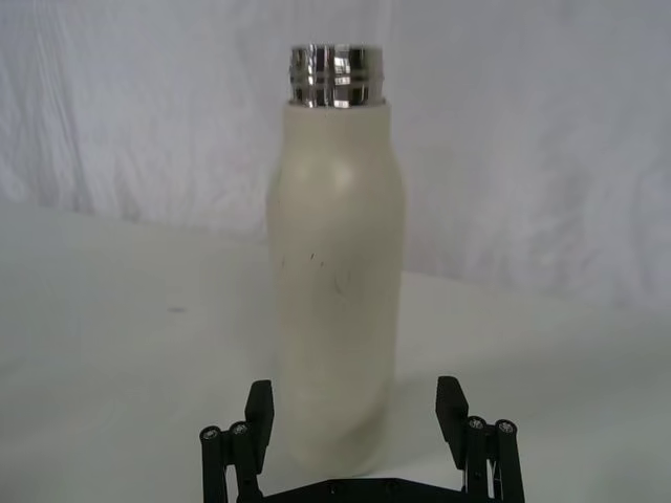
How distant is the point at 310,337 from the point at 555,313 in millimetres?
305

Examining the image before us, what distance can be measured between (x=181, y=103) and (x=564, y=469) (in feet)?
1.958

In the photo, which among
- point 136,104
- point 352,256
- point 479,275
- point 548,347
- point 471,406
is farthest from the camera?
point 136,104

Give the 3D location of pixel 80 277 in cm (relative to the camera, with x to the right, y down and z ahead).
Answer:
(-29.9, 2.2, 47.2)

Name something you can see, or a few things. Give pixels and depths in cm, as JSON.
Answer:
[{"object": "thermos", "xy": [336, 272], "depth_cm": 17.7}]

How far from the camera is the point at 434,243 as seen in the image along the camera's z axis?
0.531m

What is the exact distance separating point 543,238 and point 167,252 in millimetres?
465

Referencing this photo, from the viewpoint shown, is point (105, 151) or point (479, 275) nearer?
point (479, 275)

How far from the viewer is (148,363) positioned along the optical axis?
33.6 centimetres

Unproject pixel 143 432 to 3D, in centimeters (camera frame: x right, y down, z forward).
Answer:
(-13.0, 11.6, 27.2)

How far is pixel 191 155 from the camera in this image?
1.993ft

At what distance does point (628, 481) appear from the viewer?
0.235 metres

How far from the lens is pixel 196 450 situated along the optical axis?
0.258 m

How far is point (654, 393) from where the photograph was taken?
29.8 cm

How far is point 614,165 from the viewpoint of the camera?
0.430m

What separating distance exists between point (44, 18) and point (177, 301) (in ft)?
1.683

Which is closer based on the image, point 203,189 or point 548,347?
point 548,347

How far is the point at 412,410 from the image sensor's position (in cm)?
28.7
